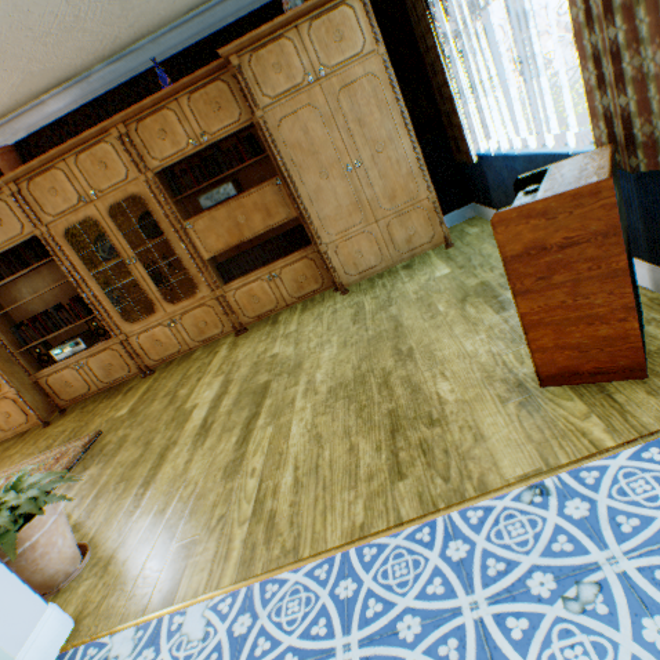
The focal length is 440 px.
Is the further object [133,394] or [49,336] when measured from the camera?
[49,336]

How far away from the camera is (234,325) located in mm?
5612

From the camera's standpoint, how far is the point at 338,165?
4691 mm

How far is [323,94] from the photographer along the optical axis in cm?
448

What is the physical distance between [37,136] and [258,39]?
3038 mm

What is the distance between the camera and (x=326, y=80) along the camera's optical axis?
4.44 metres

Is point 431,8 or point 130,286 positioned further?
point 130,286

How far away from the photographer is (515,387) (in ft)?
7.20

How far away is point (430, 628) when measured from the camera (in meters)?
1.31

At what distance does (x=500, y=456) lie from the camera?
5.98ft

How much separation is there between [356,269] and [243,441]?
8.70 feet

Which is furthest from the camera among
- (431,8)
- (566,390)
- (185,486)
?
(431,8)

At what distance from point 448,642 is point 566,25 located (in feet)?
232

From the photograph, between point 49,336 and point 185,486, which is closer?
point 185,486

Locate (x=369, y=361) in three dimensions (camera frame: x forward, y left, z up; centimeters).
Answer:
(326, -30, -24)

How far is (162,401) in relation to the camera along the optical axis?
15.3 feet

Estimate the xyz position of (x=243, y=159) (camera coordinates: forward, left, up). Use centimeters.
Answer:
(505, 92, 184)

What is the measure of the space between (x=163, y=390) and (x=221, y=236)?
1.85m

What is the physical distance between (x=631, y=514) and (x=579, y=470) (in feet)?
0.84

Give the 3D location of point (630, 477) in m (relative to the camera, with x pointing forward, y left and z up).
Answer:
(1.45, -1.06, -0.52)

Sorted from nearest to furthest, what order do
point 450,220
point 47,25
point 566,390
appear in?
point 566,390 → point 47,25 → point 450,220

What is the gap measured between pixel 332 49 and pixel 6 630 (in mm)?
4809

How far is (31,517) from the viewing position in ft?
8.14
